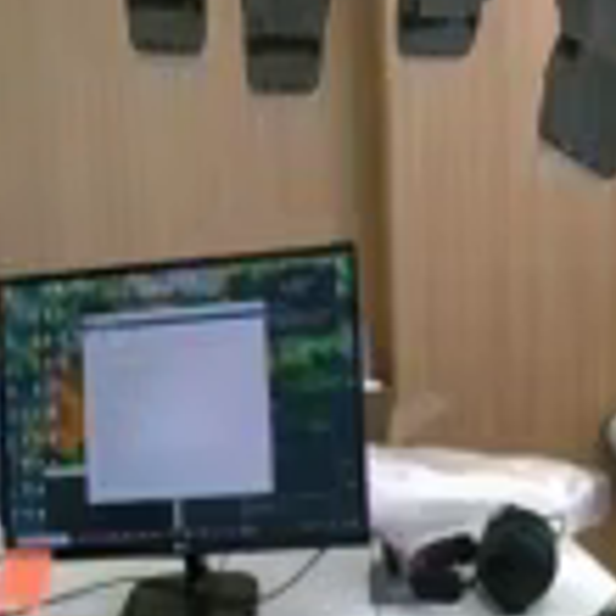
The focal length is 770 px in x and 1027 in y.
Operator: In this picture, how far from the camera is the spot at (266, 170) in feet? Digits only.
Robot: 9.5
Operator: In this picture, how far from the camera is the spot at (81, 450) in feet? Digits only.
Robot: 3.7
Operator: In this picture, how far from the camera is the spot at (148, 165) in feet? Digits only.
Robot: 9.3
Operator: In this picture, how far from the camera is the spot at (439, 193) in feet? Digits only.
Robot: 8.9
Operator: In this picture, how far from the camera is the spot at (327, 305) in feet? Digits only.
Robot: 3.7
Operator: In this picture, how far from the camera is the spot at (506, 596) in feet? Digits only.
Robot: 3.6
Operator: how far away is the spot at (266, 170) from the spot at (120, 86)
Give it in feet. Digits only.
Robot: 1.9
